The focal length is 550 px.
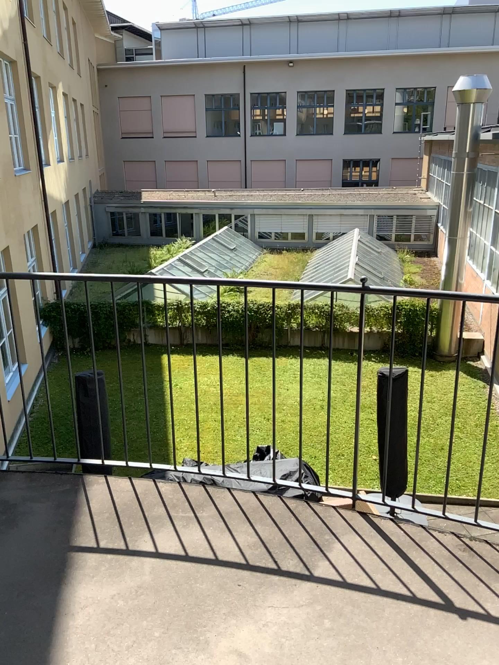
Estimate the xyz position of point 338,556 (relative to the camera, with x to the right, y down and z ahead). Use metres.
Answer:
(0.35, 0.91, 2.18)

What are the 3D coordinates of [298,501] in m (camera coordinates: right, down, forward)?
(0.23, 0.80, 2.50)

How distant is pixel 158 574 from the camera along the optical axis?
2117mm

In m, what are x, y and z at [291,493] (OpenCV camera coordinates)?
(0.20, 0.77, 2.54)

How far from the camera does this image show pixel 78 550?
2.23m

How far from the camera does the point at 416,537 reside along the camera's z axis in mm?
2266

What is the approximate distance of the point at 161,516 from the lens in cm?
243

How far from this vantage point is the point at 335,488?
256cm

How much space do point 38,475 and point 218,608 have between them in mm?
1252

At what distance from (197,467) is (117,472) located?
40cm

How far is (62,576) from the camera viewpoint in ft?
6.91

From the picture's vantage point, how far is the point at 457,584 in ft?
6.63

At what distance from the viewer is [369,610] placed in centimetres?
194

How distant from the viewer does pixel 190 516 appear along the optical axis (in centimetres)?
243
